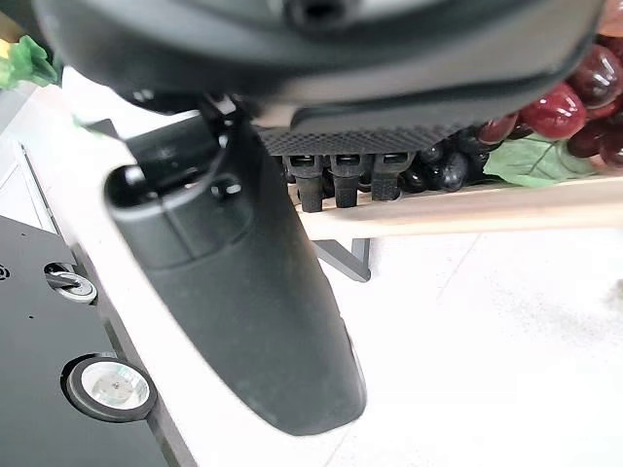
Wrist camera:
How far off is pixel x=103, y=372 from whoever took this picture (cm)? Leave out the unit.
67.2
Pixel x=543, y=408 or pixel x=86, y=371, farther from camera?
pixel x=86, y=371
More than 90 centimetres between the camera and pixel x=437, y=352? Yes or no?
no
